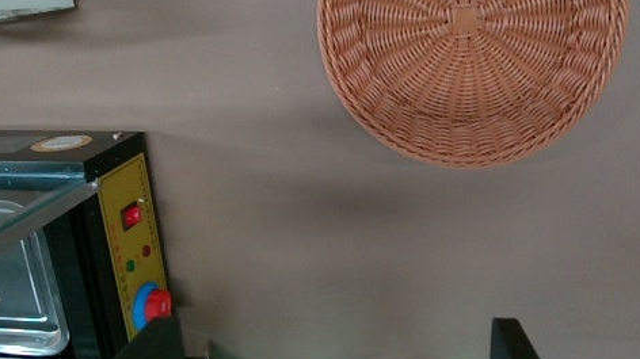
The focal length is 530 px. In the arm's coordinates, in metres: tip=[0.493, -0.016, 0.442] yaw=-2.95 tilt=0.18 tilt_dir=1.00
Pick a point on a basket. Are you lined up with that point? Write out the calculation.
Basket: pixel (473, 0)
Where the gripper would land: (413, 91)
Offset right in the image ≈ 0.061 m
Offset up in the image ≈ 0.095 m
Image right, in the arm's axes = (cos(yaw), sin(yaw)) = (cos(-2.95), sin(-2.95)) = (-0.982, -0.190)
Image up, in the arm's axes = (-sin(yaw), cos(yaw)) = (0.190, -0.982)
Move = offset right · image right + offset up · image up = 0.061 · (-0.982, -0.190) + 0.095 · (0.190, -0.982) = (-0.042, -0.105) m
Target = tip + move = (0.493, -0.016) + (-0.042, -0.105) = (0.451, -0.121) m
Distance to move = √((-0.042)² + (-0.105)²) = 0.113 m
Lined up (within 0.02 m)? 0.113 ≥ 0.02, so no
